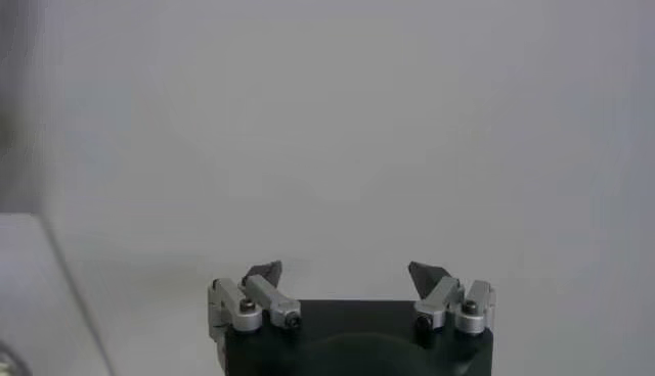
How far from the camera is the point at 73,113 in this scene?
0.708 m

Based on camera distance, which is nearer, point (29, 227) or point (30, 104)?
point (29, 227)

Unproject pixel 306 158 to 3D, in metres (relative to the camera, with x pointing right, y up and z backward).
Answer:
(-0.043, 0.053, -0.581)

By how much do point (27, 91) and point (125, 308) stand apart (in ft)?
1.960

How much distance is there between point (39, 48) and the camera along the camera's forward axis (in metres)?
0.784

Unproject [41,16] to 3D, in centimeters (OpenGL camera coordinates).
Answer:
(-67.6, 40.3, -77.8)

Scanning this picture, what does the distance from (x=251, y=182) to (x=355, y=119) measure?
214mm

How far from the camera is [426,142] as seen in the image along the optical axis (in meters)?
0.607

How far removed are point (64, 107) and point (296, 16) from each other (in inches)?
22.49

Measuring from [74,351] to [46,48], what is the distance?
687mm

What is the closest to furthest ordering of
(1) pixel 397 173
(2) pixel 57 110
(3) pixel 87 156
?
(1) pixel 397 173 < (3) pixel 87 156 < (2) pixel 57 110

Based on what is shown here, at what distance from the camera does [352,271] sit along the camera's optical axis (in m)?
0.629

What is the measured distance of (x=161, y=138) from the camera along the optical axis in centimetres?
57.0

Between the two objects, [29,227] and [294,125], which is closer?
[294,125]

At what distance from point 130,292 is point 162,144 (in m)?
0.269

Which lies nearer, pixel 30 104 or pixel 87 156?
pixel 87 156

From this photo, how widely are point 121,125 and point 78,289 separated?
0.337m

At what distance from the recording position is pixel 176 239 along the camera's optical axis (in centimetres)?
57.7

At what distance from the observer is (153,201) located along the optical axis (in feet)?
1.901

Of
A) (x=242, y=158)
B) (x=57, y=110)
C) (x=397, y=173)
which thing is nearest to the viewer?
(x=242, y=158)

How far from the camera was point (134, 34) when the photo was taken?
0.579 m

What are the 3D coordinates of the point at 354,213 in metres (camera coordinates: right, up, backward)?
(0.043, -0.043, -0.620)

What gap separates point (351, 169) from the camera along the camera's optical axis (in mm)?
613
